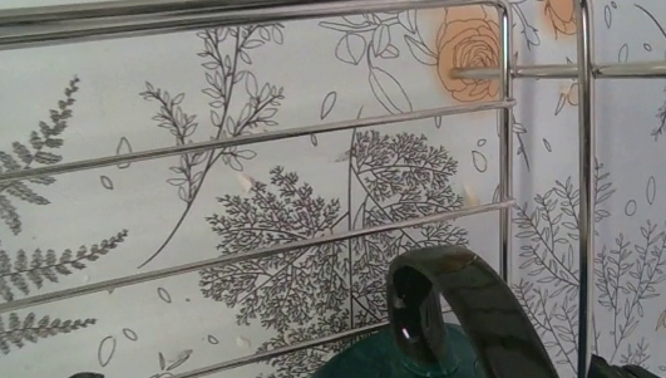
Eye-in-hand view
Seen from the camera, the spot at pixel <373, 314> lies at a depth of 7 inches.
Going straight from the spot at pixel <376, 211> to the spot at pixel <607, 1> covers 4 inches.
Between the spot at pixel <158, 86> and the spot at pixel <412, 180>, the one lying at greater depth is the spot at pixel <412, 180>.
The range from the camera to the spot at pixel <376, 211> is 7 inches.
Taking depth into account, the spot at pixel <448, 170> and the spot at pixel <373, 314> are 2 inches apart.
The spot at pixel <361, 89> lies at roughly 7 inches from the camera.
